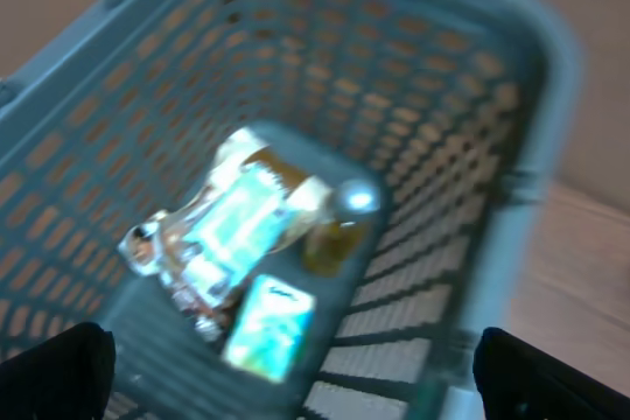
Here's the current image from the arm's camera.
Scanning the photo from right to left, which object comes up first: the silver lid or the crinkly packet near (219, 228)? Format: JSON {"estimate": "the silver lid"}
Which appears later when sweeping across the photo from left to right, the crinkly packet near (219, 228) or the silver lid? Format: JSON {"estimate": "the silver lid"}
